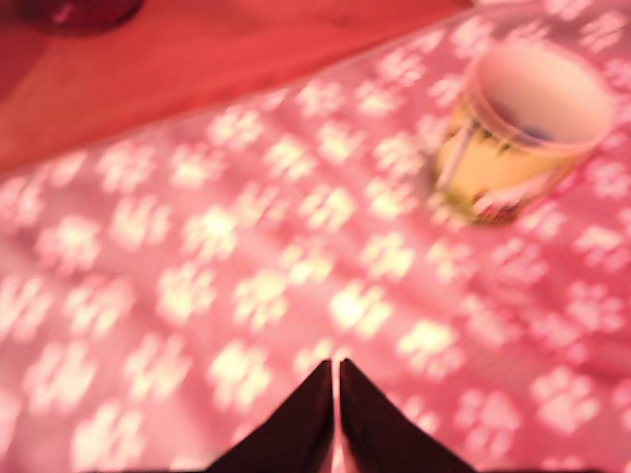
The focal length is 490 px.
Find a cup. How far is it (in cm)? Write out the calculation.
Location: (497, 176)
Opposite edges: (466, 82), (562, 179)
Apparent span = √((562 − 466)² + (179 − 82)²) = 136 px
Actual span ≈ 7.6 cm
Depth = focal length × actual span ÷ apparent span = 490 × 7.6 ÷ 136 = 27.4 cm
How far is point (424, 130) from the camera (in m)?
0.353
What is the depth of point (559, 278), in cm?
30.5
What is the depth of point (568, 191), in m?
0.340
